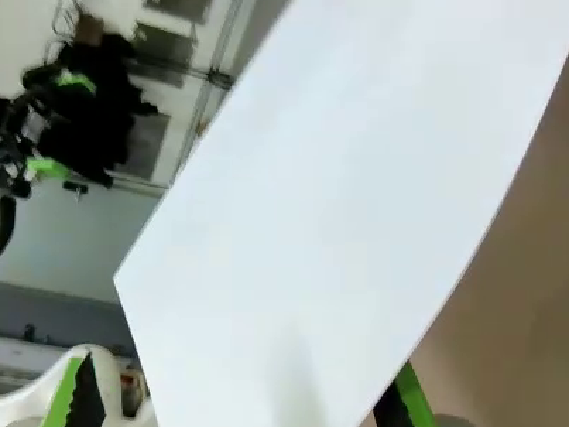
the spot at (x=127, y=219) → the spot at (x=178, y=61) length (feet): 4.6
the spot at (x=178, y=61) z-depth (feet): 12.0
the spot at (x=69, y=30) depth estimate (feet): 10.9
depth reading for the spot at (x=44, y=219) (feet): 13.0
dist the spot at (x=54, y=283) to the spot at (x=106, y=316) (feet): 1.9
